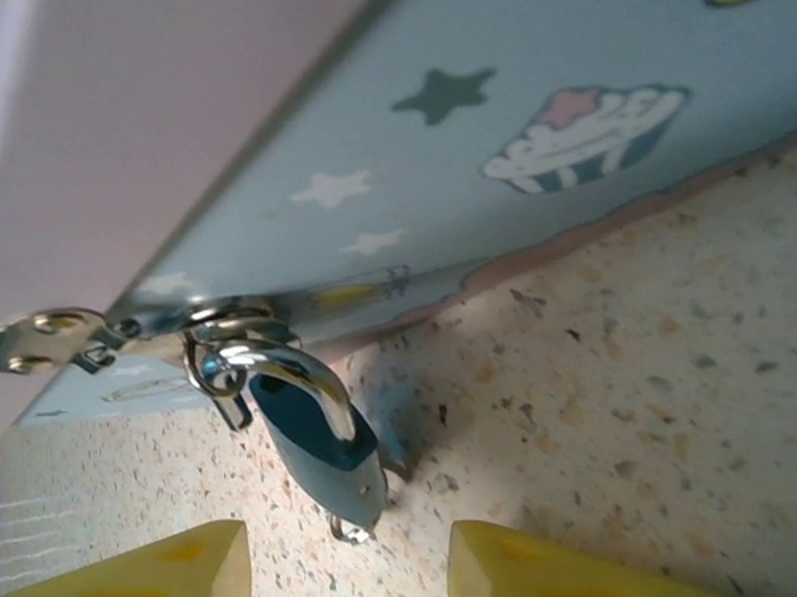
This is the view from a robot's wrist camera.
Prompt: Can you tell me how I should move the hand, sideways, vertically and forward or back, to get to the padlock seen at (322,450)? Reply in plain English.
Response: About 4 mm to the left, 12 mm up and 9 mm forward.

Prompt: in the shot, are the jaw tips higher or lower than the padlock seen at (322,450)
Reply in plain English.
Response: The jaw tips are lower in the shot.

